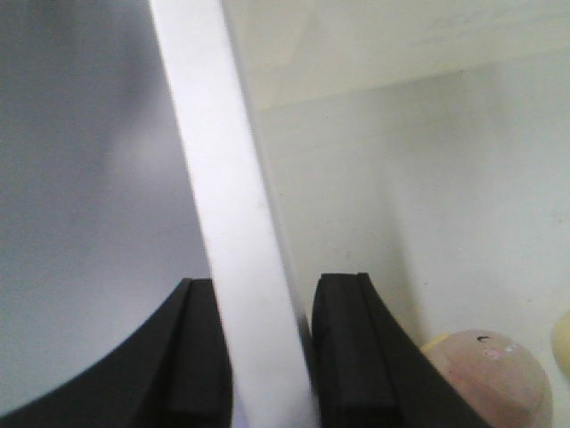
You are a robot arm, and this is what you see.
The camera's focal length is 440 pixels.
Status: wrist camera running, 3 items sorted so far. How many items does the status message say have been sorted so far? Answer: 3 items
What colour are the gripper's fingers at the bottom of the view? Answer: Black
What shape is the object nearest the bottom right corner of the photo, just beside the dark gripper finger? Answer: It looks rounded, a bit like a ball.
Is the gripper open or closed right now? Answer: The gripper looks open, with a gap between its two fingers.
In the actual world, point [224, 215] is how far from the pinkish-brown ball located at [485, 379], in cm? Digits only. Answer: 21.4
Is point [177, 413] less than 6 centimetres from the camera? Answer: no
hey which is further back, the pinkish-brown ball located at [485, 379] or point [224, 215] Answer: pinkish-brown ball located at [485, 379]
